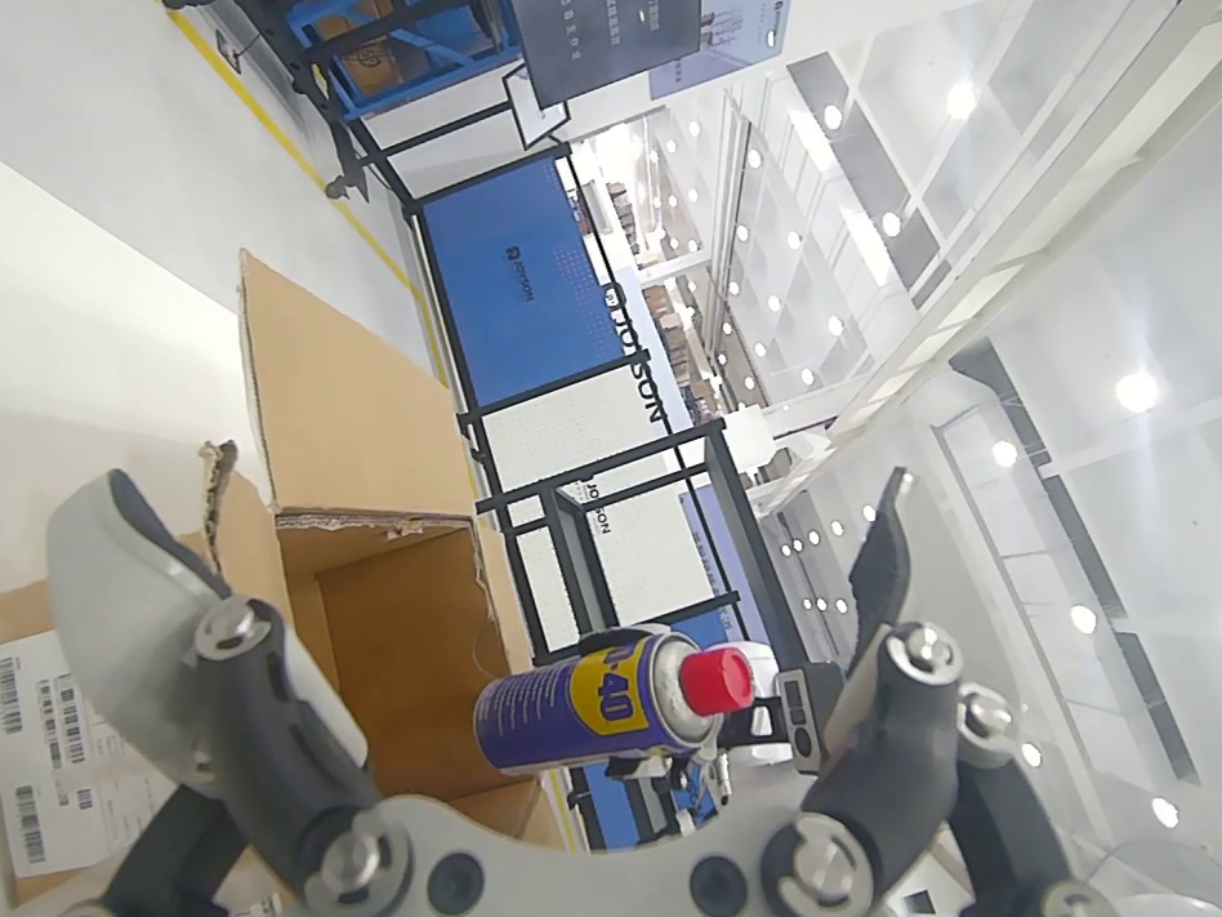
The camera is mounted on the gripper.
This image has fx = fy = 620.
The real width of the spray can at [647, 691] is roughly 0.06 meters.
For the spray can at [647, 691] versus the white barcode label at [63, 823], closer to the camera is the white barcode label.
